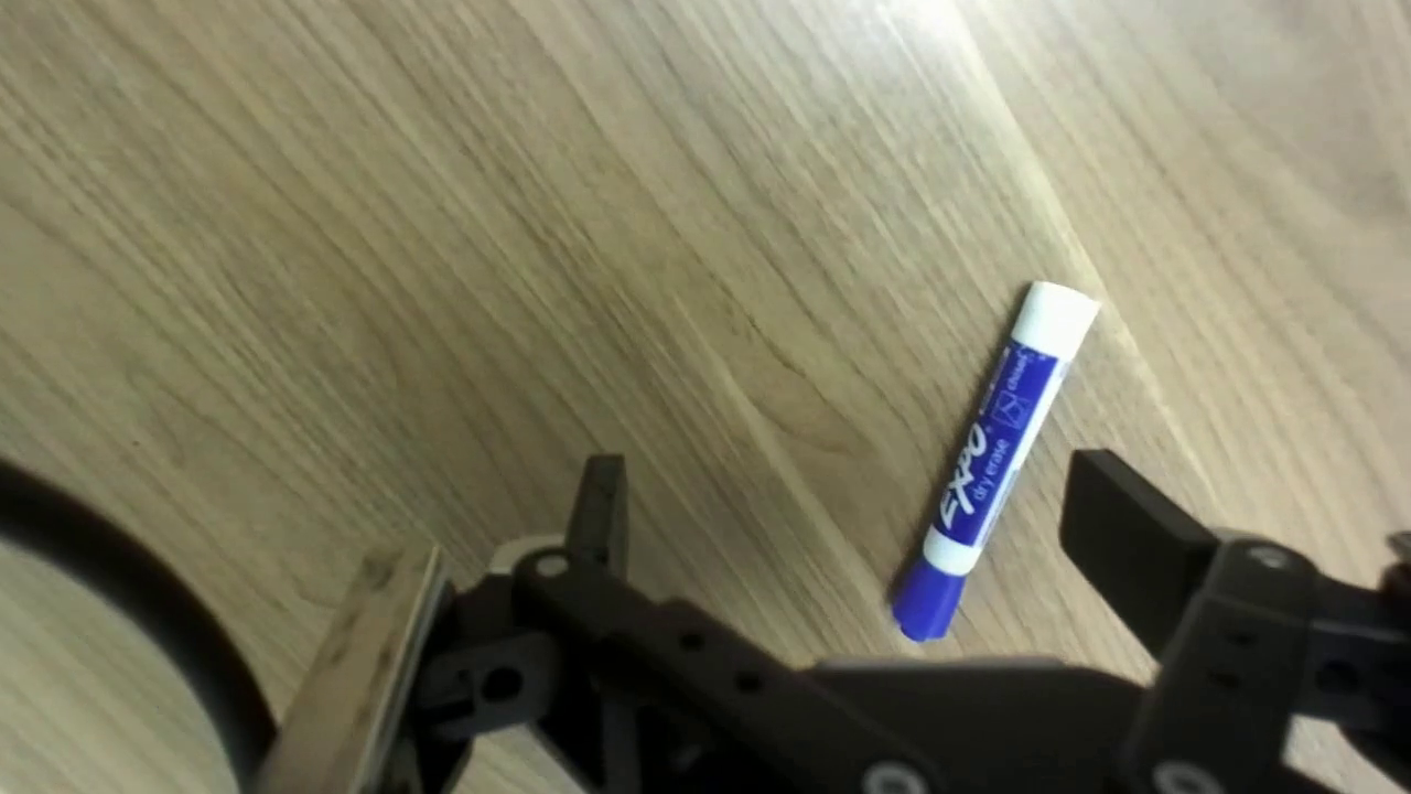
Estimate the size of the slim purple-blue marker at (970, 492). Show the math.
Physical size ≈ 12.5 cm
Endpoints: (904, 634), (1067, 287)
Size in pixels = sqrt((1067 - 904)^2 + (634 - 287)^2) = 383 px
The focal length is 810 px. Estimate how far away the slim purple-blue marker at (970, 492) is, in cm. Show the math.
Distance = focal length * physical size / size in pixels = 810 * 12.5 / 383 = 26.4 cm
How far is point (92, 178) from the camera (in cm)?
24.5
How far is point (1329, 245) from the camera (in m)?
0.23
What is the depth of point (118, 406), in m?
0.27
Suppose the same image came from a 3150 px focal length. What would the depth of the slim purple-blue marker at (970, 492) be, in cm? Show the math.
Distance = focal length * physical size / size in pixels = 3150 * 12.5 / 383 = 102.8 cm
